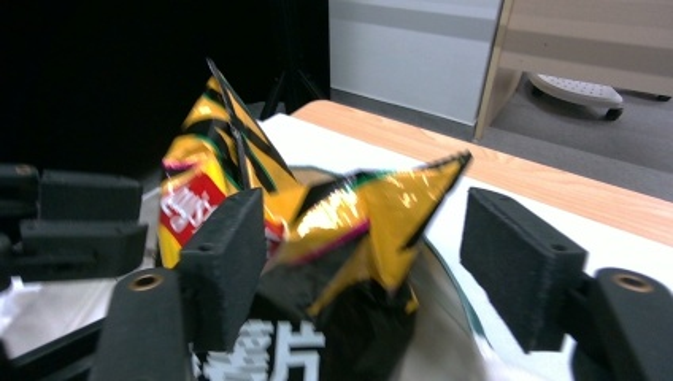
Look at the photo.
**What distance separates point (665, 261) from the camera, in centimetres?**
27.8 cm

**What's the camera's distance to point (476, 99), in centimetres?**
136.5 cm

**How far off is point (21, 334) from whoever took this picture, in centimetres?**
20.3 cm

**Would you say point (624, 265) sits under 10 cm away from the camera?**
No

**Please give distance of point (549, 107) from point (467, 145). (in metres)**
1.488 m

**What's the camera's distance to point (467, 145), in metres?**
0.443 m

